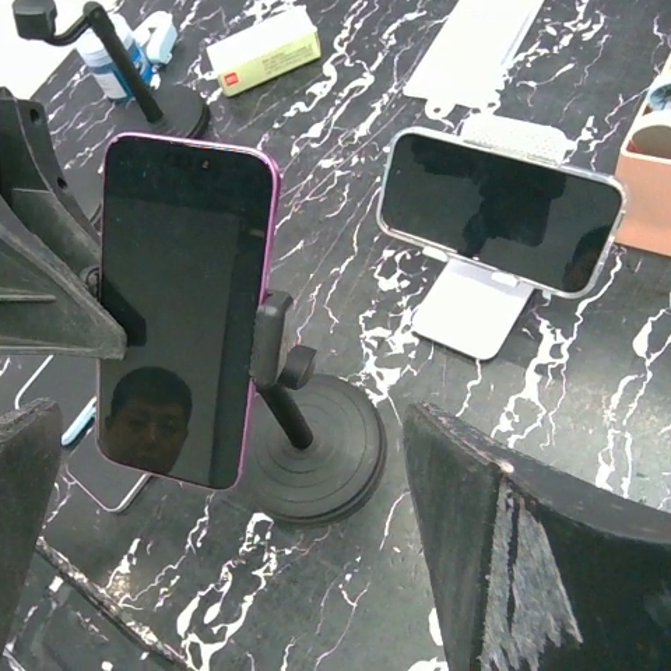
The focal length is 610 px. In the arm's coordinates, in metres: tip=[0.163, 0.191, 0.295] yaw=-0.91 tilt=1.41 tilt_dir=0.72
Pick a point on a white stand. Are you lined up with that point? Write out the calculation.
White stand: pixel (475, 301)
Going straight down, the gripper lands at: (394, 585)
Gap right in the image ≈ 0.086 m
Gap up in the image ≈ 0.193 m
Image right, in the arm's axes = (cos(yaw), sin(yaw)) = (cos(-0.91), sin(-0.91)) = (0.614, -0.790)
Image up, in the arm's axes = (-sin(yaw), cos(yaw)) = (0.790, 0.614)
Move = gap right × image right + gap up × image up = 0.086 × (0.614, -0.790) + 0.193 × (0.790, 0.614) = (0.205, 0.051) m
New position = tip + move = (0.163, 0.191) + (0.205, 0.051) = (0.368, 0.242) m
Distance to move = √(0.205² + 0.051²) = 0.211 m
Lined up (within 0.02 m)? 0.211 ≥ 0.02, so no
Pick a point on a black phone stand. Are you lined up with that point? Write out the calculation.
Black phone stand: pixel (315, 455)
Going straight down, the gripper lands at: (394, 585)
Gap right in the image ≈ -0.042 m
Gap up in the image ≈ 0.087 m
Image right, in the arm's axes = (cos(yaw), sin(yaw)) = (cos(-0.91), sin(-0.91)) = (0.614, -0.790)
Image up, in the arm's axes = (-sin(yaw), cos(yaw)) = (0.790, 0.614)
Move = gap right × image right + gap up × image up = -0.042 × (0.614, -0.790) + 0.087 × (0.790, 0.614) = (0.043, 0.087) m
New position = tip + move = (0.163, 0.191) + (0.043, 0.087) = (0.206, 0.278) m
Distance to move = √(0.043² + 0.087²) = 0.097 m
Lined up (within 0.02 m)? 0.097 ≥ 0.02, so no
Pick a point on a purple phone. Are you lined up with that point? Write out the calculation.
Purple phone: pixel (192, 192)
Going straight down, the gripper lands at: (394, 585)
Gap right in the image ≈ -0.026 m
Gap up in the image ≈ 0.106 m
Image right, in the arm's axes = (cos(yaw), sin(yaw)) = (cos(-0.91), sin(-0.91)) = (0.614, -0.790)
Image up, in the arm's axes = (-sin(yaw), cos(yaw)) = (0.790, 0.614)
Move = gap right × image right + gap up × image up = -0.026 × (0.614, -0.790) + 0.106 × (0.790, 0.614) = (0.068, 0.086) m
New position = tip + move = (0.163, 0.191) + (0.068, 0.086) = (0.231, 0.277) m
Distance to move = √(0.068² + 0.086²) = 0.110 m
Lined up (within 0.02 m)? 0.110 ≥ 0.02, so no
